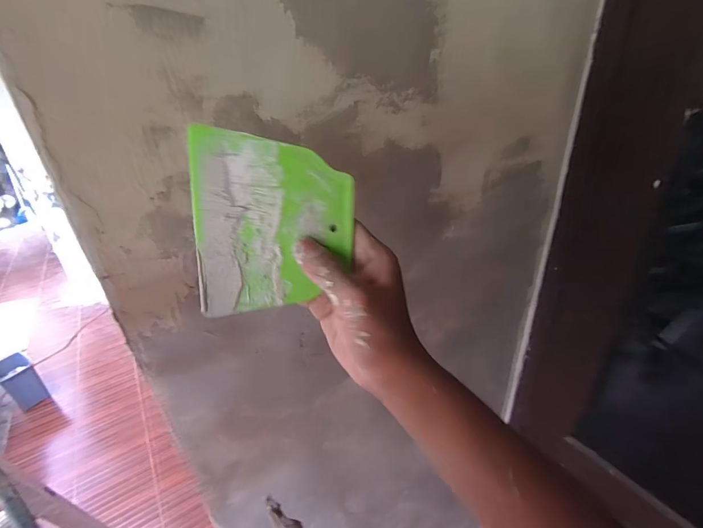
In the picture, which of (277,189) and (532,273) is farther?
(532,273)

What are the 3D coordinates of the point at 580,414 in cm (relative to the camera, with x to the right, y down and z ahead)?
(65.2, 42.9, 102.3)

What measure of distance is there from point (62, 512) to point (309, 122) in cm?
60.2

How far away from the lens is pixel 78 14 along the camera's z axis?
26.2cm

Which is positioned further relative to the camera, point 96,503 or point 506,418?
point 96,503

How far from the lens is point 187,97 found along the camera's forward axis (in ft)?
1.06

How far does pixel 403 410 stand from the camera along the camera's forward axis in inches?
10.11

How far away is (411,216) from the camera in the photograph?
0.55 m

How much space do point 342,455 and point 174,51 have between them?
0.67m

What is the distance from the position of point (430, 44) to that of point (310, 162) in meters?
0.32

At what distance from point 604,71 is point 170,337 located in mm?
780

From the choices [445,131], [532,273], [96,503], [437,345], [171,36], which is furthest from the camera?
[96,503]

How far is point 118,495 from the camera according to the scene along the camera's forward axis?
1.93 meters

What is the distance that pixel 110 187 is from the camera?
0.32 m

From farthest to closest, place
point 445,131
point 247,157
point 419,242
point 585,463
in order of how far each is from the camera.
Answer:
point 585,463 > point 419,242 > point 445,131 > point 247,157

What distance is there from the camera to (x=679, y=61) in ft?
1.74

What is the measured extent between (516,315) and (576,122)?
451mm

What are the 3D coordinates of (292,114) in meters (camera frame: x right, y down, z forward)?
(-0.063, -0.159, 0.382)

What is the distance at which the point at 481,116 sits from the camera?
54.3 cm

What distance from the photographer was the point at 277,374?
498 millimetres

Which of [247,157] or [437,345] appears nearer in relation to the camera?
[247,157]

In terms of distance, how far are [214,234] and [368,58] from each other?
0.29 meters

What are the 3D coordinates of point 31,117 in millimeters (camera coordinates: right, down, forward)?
(-239, -110, 268)
